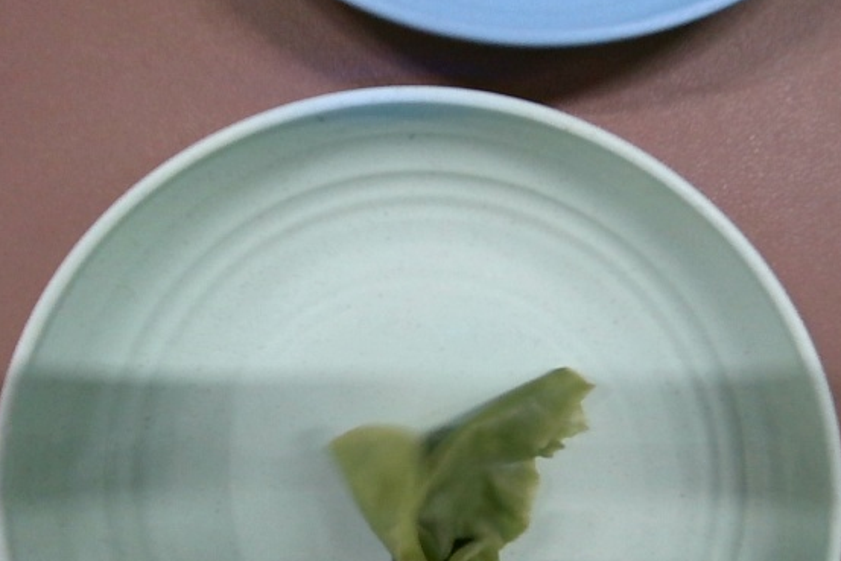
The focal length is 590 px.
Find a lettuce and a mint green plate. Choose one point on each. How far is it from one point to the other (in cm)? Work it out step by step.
Lettuce: at (467, 478), depth: about 14.2 cm
Mint green plate: at (218, 292), depth: about 13.9 cm
Offset in the image plane: about 7.4 cm
Depth offset = 14.2 - 13.9 = 0.3 cm
Straight-line distance = sqrt(offset in the image plane^2 + depth offset^2) = sqrt(7.4^2 + 0.3^2) = 7.4 cm
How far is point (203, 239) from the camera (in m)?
0.133
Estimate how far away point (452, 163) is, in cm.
13.3
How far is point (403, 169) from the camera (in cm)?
13.3
